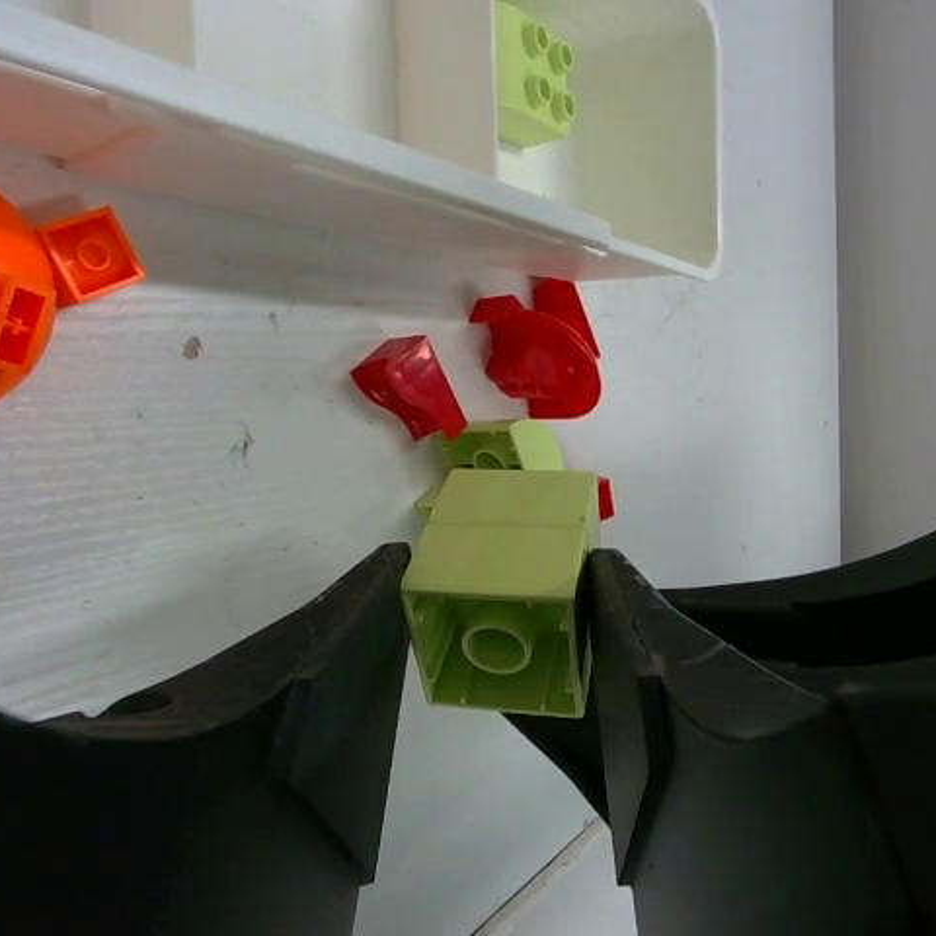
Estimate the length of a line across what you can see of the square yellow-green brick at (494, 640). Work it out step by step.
True size ≈ 3.6 cm
Opposite edges: (492, 709), (500, 526)
Apparent size = √((500 − 492)² + (709 − 526)²) = 183 px
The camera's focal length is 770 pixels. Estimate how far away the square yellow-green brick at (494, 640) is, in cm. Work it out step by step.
Depth = focal length × true size ÷ apparent size = 770 × 3.6 ÷ 183 = 15.1 cm
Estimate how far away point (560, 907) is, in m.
0.310
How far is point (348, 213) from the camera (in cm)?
18.6
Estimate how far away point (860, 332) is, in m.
0.654
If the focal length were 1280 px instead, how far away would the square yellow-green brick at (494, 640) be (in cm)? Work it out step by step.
Depth = focal length × true size ÷ apparent size = 1280 × 3.6 ÷ 183 = 25.2 cm
